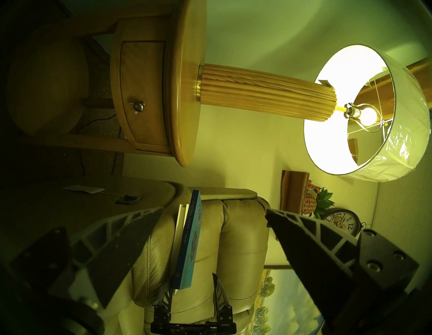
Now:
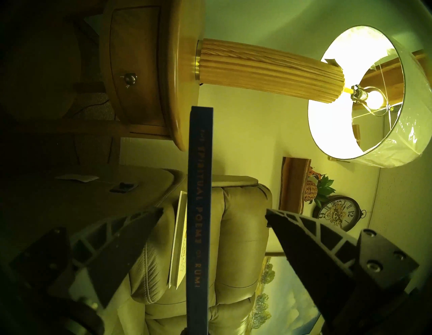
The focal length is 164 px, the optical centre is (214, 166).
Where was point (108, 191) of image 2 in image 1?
[114, 203]
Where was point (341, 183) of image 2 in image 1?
[340, 196]
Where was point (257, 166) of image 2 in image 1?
[256, 179]
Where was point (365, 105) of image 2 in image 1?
[358, 121]
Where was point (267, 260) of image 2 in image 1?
[266, 273]
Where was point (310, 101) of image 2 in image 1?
[305, 120]
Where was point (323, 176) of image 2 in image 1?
[322, 189]
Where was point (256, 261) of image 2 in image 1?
[255, 273]
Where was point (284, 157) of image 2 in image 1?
[283, 171]
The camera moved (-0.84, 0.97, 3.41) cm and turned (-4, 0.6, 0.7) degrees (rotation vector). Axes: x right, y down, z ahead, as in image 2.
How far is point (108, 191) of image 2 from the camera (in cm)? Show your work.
In image 1: (114, 203)
Lens distortion: too large to triangulate
Depth ~ 39.6 cm
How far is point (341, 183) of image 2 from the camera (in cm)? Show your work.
In image 1: (340, 196)
Lens distortion: too large to triangulate
Depth ~ 137.8 cm
